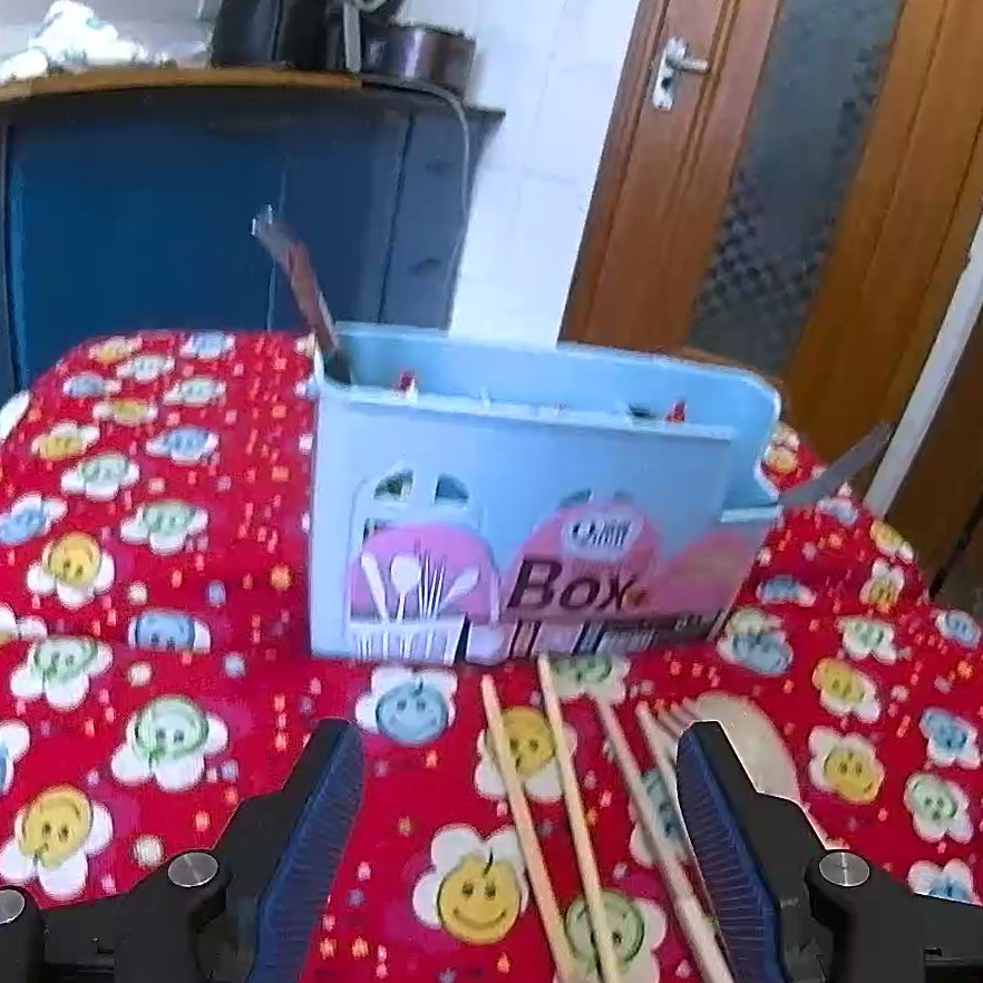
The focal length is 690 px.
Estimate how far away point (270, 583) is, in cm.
29.1
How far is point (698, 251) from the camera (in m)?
1.431
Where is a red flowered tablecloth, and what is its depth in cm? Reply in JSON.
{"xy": [118, 684], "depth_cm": 21.6}
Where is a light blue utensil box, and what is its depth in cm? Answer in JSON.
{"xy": [529, 506], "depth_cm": 23.0}
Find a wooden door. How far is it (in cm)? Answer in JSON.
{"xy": [809, 126], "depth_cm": 120.4}
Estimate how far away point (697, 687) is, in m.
0.278
